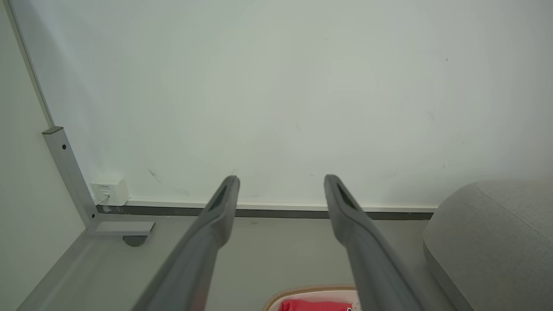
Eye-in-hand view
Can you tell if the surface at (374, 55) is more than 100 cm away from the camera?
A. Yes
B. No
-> B
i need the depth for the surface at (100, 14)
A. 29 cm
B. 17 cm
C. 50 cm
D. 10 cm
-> C
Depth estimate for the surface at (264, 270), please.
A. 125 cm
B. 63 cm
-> B
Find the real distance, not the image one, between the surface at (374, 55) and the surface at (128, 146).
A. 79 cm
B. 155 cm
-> A
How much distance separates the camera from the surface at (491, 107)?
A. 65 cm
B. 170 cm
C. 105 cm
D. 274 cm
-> A
